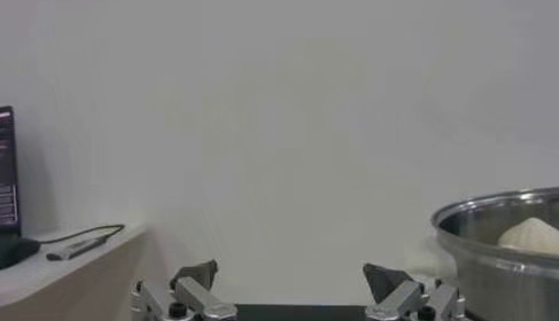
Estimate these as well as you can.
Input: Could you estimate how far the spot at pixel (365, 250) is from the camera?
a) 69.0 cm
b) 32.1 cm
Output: a
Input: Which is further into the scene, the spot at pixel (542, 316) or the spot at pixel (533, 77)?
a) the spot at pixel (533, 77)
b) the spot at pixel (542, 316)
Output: a
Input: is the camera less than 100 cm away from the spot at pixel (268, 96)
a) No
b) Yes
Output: b
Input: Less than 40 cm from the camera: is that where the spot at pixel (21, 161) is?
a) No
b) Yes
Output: a
